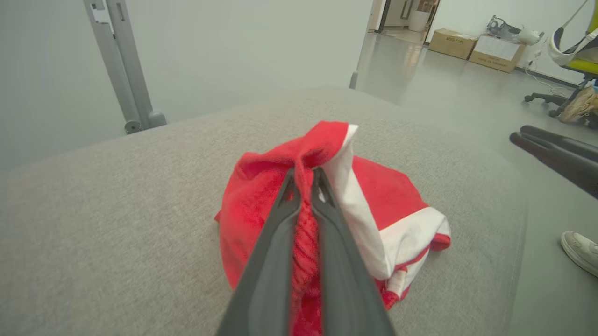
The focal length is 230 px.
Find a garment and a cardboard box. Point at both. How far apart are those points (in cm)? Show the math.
Garment: at (399, 227), depth ≈ 18.4 cm
Cardboard box: at (453, 43), depth ≈ 299.1 cm
Difference in the image plane ≈ 259.0 cm
Depth difference = 299.1 - 18.4 = 280.7 cm
Straight-line distance = √(difference in the image plane² + depth difference²) = √(259.0² + 280.7²) = 381.9 cm
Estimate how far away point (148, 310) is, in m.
0.15
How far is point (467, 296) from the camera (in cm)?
20.5
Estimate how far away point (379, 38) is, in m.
3.70
